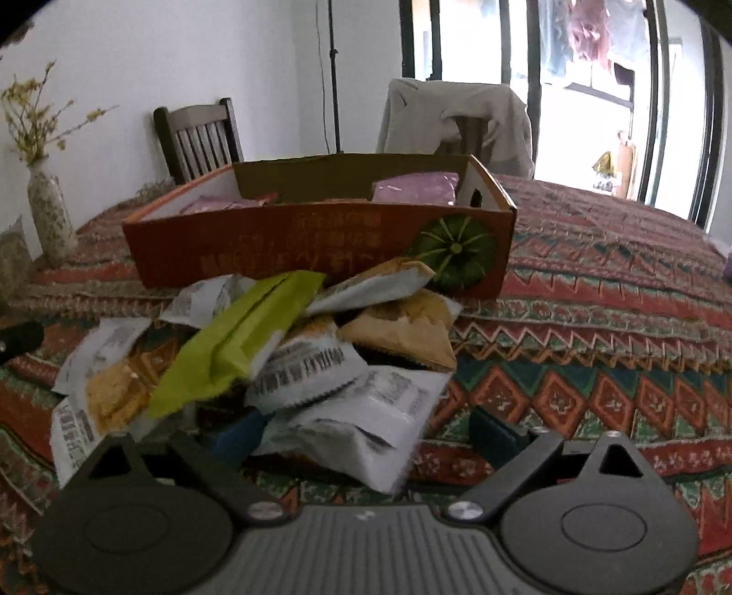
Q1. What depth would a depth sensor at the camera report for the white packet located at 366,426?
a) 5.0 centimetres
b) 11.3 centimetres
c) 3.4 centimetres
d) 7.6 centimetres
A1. b

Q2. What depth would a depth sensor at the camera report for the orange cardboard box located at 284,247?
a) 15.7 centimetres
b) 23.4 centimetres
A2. b

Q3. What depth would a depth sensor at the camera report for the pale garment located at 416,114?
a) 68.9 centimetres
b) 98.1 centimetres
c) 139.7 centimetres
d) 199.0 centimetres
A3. b

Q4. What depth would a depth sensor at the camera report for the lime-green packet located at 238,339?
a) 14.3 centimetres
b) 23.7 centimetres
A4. a

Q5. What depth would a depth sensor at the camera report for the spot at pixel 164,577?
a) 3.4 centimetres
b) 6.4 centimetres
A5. a

